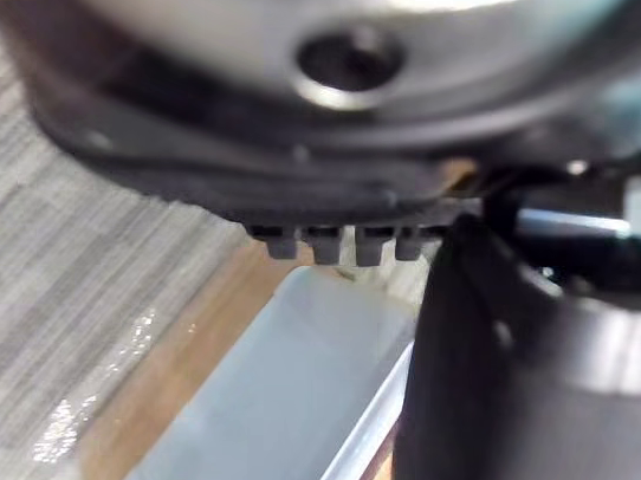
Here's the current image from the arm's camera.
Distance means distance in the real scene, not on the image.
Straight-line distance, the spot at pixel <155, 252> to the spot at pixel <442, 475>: 77.0 centimetres.
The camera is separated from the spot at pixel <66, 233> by 64.9 centimetres.
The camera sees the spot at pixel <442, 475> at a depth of 5.6 centimetres.
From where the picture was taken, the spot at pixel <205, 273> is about 76.0 centimetres away.
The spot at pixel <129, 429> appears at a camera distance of 64.2 centimetres.
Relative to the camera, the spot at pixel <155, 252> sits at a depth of 74.3 centimetres.
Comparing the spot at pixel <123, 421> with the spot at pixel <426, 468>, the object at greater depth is the spot at pixel <123, 421>.
